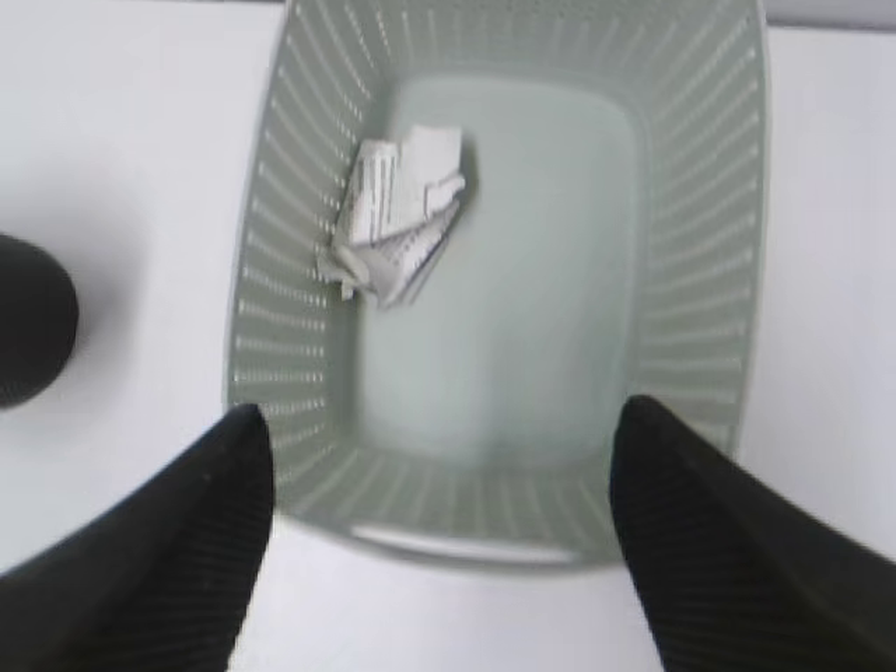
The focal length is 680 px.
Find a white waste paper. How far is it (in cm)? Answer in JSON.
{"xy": [399, 209], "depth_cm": 27.4}
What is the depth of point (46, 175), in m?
0.288
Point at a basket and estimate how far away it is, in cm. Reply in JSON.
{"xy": [443, 426], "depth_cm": 27.6}
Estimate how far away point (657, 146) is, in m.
0.288
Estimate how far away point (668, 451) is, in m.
0.098
